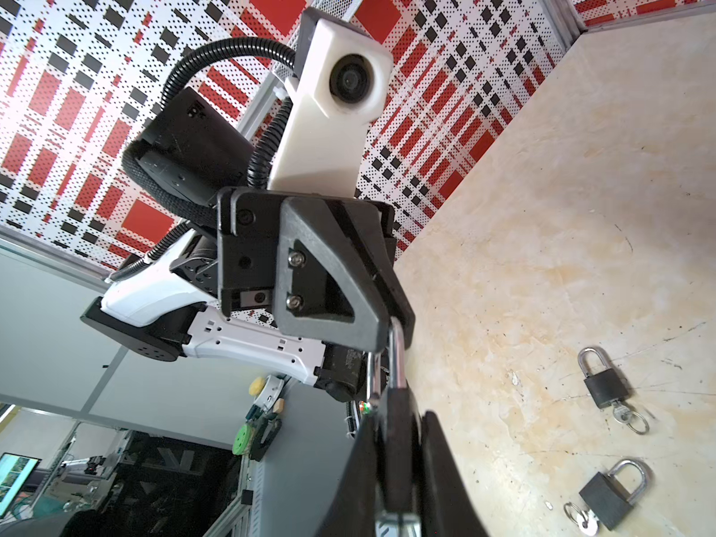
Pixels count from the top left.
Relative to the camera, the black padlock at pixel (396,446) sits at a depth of 7.9 cm.
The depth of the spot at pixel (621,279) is 32.6 cm.
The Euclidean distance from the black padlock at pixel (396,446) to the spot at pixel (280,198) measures 11.4 cm.
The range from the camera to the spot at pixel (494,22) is 60.6 cm.
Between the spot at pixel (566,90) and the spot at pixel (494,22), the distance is 21.3 cm.
